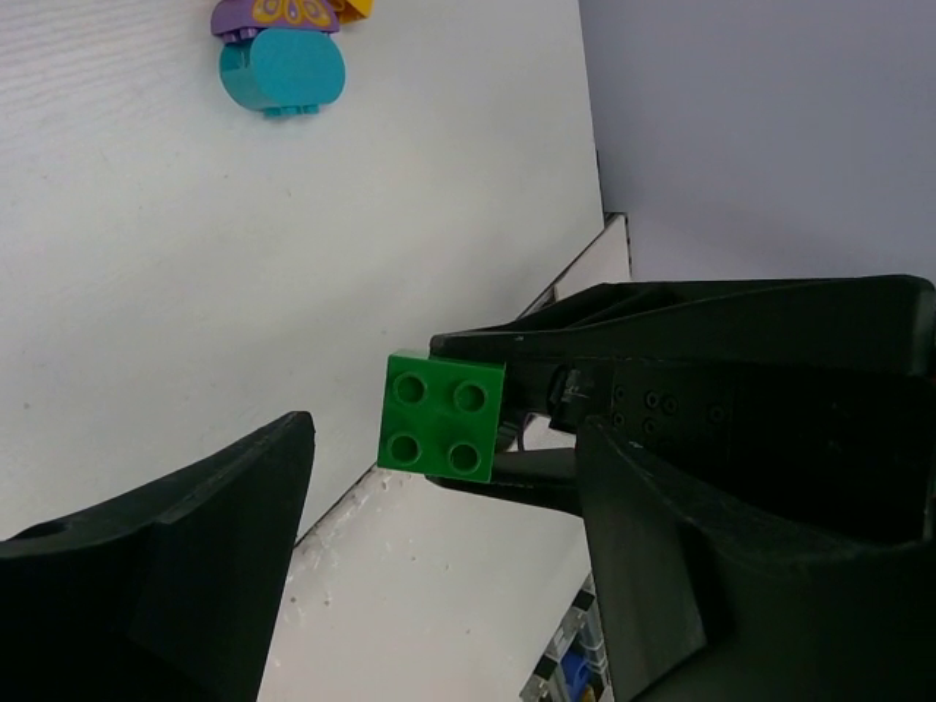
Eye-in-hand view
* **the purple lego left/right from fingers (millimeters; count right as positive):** -111
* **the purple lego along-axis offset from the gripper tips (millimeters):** 230
